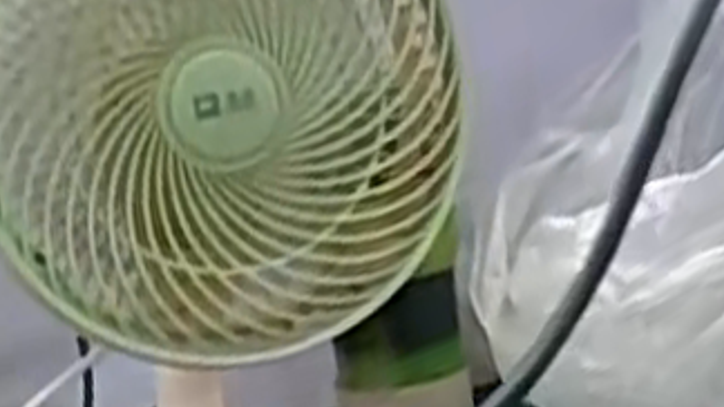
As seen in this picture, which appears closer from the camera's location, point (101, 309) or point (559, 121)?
point (101, 309)

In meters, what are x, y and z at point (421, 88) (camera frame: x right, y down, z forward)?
(0.027, -0.053, 0.750)

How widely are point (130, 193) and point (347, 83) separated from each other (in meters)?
0.11

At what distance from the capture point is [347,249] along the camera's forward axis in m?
0.74

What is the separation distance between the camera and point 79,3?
70.3cm

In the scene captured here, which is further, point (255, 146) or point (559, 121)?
point (559, 121)

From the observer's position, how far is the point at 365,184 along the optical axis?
2.436 ft

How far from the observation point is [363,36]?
75.3 centimetres

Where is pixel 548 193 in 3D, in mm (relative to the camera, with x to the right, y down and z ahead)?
(96, -5, 832)

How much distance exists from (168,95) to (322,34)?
83mm

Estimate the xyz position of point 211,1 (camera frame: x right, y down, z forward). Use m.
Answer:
(-0.072, -0.096, 0.777)

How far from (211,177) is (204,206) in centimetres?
1.4

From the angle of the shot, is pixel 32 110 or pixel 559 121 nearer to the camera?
pixel 32 110

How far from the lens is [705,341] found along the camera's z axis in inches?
29.22

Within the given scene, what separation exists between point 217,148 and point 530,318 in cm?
17.3

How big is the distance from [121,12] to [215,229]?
104mm

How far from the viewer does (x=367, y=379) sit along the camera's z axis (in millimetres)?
944

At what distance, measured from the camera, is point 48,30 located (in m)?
0.70

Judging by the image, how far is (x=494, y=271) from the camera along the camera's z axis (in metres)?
0.80

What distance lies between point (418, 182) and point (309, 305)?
0.248ft

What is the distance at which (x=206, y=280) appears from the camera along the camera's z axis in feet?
2.38
